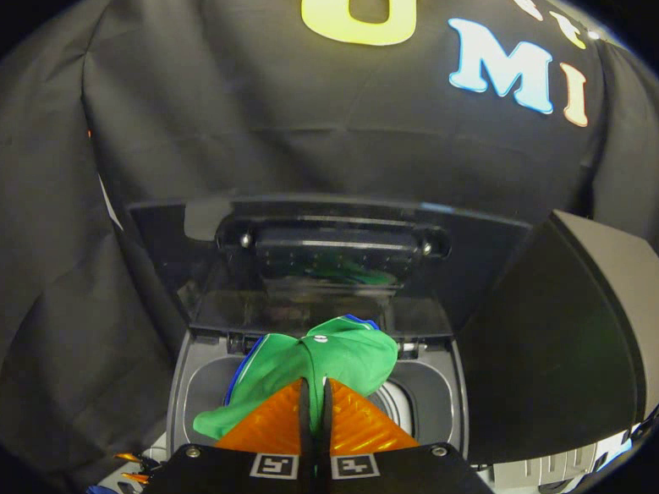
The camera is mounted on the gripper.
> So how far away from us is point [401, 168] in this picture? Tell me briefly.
Roughly 691mm.
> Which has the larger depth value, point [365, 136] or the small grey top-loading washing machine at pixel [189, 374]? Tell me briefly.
Point [365, 136] is further.
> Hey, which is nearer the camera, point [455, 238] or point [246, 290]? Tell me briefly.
Point [455, 238] is closer to the camera.
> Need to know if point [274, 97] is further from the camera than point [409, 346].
yes
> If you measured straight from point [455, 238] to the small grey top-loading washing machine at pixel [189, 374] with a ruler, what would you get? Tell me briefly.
I get 360mm.
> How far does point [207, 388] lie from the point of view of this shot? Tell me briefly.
Estimated at 294mm.
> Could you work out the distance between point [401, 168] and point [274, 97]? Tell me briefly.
378mm
